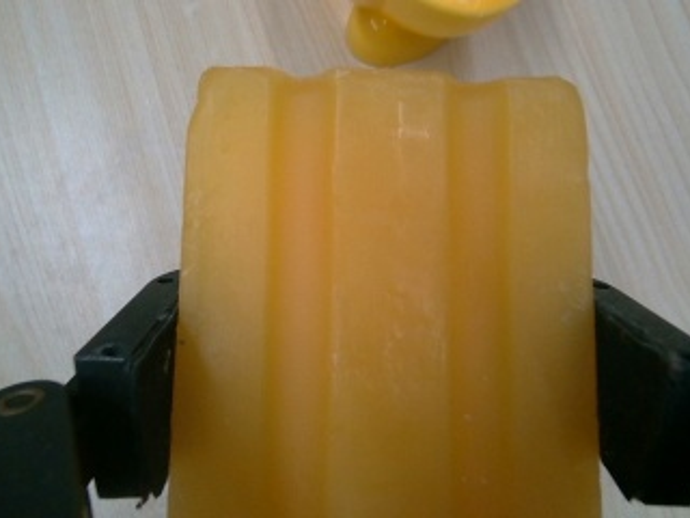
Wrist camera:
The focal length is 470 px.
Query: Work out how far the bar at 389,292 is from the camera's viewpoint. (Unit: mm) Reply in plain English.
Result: Relative to the camera, the bar at 389,292 sits at a depth of 73 mm.
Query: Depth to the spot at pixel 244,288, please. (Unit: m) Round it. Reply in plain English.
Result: From the lens, the spot at pixel 244,288 is about 0.07 m away.
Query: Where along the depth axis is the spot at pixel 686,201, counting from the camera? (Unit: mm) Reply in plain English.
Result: From the viewpoint of this photo, the spot at pixel 686,201 is 191 mm away.
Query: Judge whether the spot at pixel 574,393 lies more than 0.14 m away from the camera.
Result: No
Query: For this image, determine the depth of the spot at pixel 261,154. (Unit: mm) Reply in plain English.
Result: From where the picture was taken, the spot at pixel 261,154 is about 76 mm away.
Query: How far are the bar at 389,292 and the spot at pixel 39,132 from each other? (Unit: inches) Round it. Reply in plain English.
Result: Measured in 3D, the distance from the bar at 389,292 to the spot at pixel 39,132 is 6 in.
